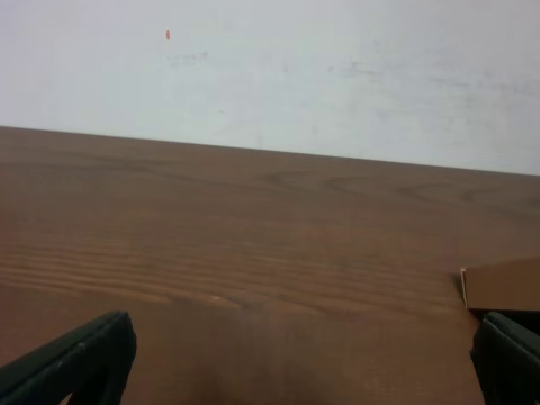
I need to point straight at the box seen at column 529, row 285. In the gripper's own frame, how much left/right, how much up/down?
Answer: The gripper should go 16.9 cm to the right and 10.0 cm down.
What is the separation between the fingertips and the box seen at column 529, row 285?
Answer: Around 24.3 cm to the box seen at column 529, row 285.
